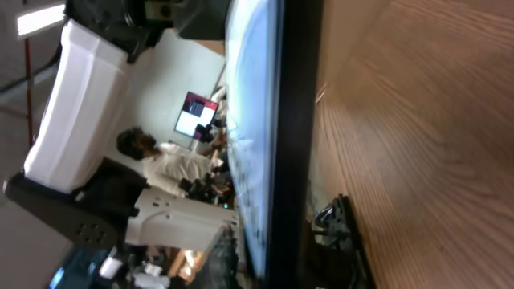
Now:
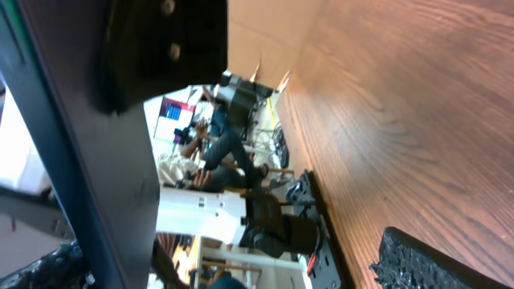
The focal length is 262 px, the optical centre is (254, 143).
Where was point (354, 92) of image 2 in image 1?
[407, 119]
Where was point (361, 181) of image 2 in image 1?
[409, 220]
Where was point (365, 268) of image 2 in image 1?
out of view
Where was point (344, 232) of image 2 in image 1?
[384, 274]
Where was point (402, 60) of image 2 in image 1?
[476, 92]
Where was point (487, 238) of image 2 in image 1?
out of view
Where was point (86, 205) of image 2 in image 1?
on the gripper
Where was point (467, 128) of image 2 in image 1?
out of view
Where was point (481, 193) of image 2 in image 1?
out of view
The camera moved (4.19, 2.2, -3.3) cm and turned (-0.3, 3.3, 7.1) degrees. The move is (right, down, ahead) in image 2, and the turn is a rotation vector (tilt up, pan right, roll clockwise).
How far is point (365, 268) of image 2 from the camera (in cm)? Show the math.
In image 1: out of view, so can't triangulate
Depth by eye ≈ 36.4 cm
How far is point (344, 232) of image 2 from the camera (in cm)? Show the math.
In image 1: (384, 274)
Lens distortion: small
With the camera's turn undone = (384, 274) rotated by (0.3, -3.3, -7.1) degrees = (380, 253)
Shift in x = 380 − 344 = 36 px
Pixels from centre = 380 − 254 = 126 px
Depth = (focal length × move right − pixels from centre × move ahead) / shift = (262 × 4.19 − 126 × (-3.3)) / 36 = (1097.78 − (-415.8)) / 36 = 1513.58 / 36 = 42.0 cm
